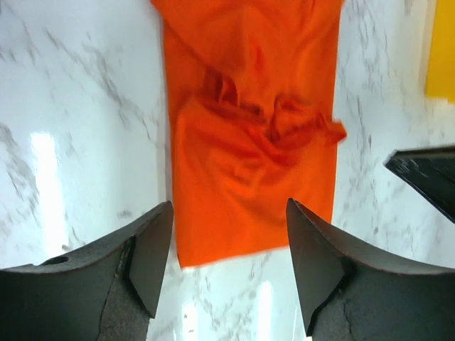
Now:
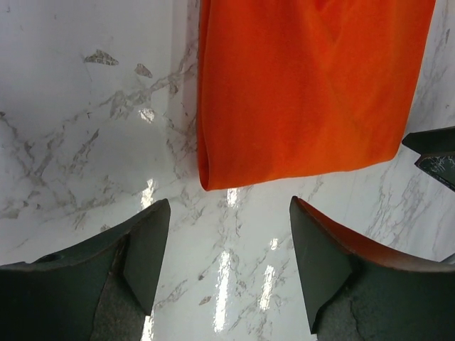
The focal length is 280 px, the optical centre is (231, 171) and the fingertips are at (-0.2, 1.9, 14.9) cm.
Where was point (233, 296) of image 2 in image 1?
[210, 329]
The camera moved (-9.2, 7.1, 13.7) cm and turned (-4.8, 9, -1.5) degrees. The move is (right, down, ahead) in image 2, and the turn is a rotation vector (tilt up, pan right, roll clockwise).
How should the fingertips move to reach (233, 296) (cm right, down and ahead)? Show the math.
In image 1: (210, 329)
Lens distortion: small
Corrected for the turn = (210, 329) rotated by (4.8, -9, 1.5) degrees = (163, 302)
Disparity in x = 163 - 233 = -70 px
Pixels from centre = 163 - 231 = -68 px
Depth = (focal length · move right - pixels from centre · move ahead) / disparity = (280 · (-9.2) - (-68) · 13.7) / (-70) = (-2576 - (-931.6)) / (-70) = -1644.4 / (-70) = 23.5 cm
Right of the camera = (x - centre x) · depth / focal length = (233 - 231) · 23.5 / 280 = 0.2 cm
Down from the camera = (y - centre y) · depth / focal length = (296 - 171) · 23.5 / 280 = 10.5 cm
Offset = (right, down, depth) - fingertips = (0.2, 10.5, 23.5) - (-0.2, 1.9, 14.9) = (0.4, 8.6, 8.6) cm
Between the fingers? no
